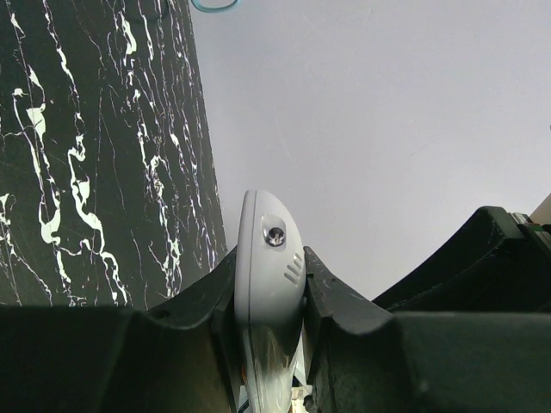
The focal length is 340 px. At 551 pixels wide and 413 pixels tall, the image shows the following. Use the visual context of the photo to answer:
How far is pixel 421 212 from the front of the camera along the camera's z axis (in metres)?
0.716

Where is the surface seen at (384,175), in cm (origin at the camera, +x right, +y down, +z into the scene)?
(22.5, -7.2, 70.1)

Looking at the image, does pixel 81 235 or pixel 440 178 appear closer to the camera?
pixel 81 235

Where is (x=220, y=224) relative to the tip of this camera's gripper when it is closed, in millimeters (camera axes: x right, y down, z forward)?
(-110, 10, 523)

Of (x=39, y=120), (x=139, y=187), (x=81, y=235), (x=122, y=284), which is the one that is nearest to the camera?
(x=39, y=120)

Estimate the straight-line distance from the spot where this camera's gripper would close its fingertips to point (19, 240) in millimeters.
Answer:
168

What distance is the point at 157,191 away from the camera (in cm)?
40.3

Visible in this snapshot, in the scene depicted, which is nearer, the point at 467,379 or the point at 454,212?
the point at 467,379

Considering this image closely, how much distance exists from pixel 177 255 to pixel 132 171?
0.461 ft

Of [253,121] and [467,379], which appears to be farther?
[253,121]

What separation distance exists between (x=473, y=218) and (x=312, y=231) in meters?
0.592

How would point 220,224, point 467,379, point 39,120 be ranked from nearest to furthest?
point 467,379, point 39,120, point 220,224

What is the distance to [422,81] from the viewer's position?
25.61 inches

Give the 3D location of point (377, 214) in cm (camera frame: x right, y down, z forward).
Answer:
(21.7, 1.1, 72.4)

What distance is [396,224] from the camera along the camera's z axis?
72.6cm

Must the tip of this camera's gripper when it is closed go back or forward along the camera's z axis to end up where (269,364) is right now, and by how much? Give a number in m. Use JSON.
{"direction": "back", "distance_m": 0.058}

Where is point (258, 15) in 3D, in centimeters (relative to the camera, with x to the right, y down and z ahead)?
(-3.5, -37.5, 64.1)

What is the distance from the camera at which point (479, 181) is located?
69.0cm

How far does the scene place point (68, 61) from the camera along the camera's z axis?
26.5cm

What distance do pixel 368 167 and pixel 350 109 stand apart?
12.3 centimetres

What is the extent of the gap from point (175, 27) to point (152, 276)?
0.384 metres

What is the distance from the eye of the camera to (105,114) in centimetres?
31.0

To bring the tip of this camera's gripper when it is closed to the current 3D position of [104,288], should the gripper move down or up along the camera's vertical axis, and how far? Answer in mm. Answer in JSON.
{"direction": "down", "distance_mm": 48}

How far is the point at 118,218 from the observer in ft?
1.033

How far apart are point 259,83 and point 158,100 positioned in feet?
0.951

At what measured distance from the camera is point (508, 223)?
0.144m
